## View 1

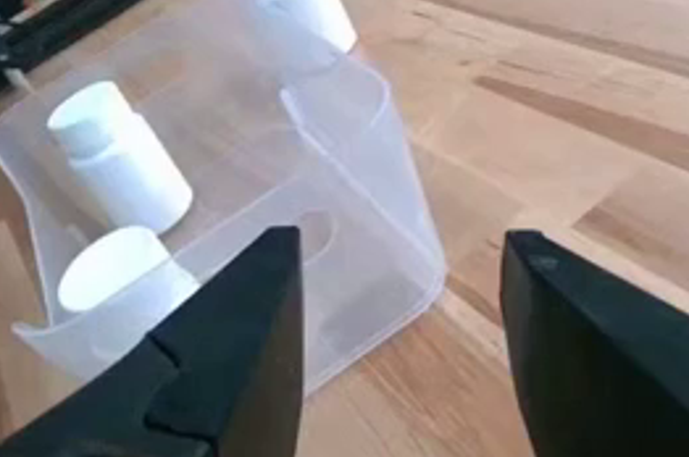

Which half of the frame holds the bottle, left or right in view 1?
Left.
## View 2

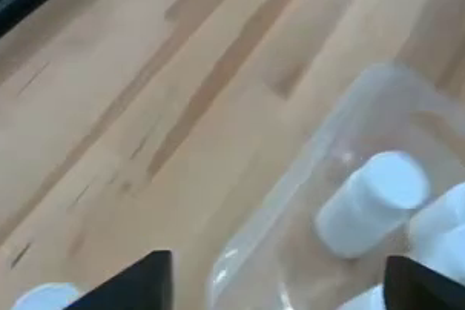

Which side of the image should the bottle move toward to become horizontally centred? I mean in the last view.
Left.
